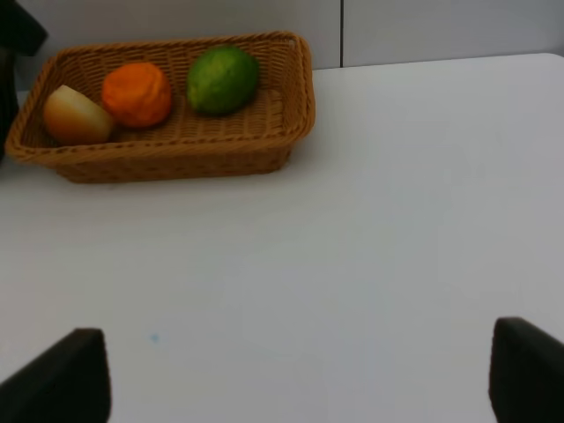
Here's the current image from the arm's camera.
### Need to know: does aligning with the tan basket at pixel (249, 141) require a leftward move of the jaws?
yes

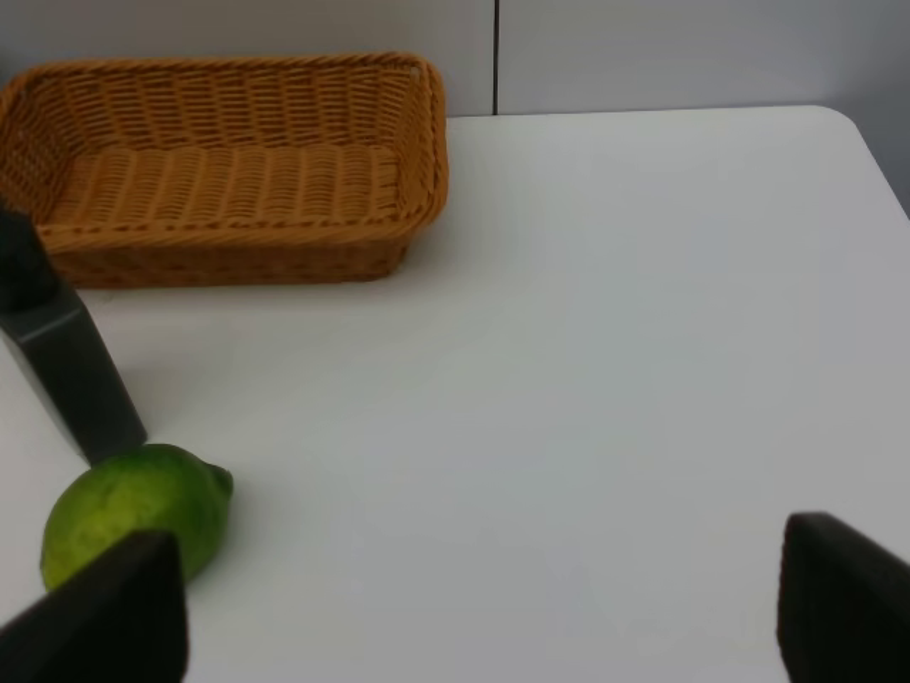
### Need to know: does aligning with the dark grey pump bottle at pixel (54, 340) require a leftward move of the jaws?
yes

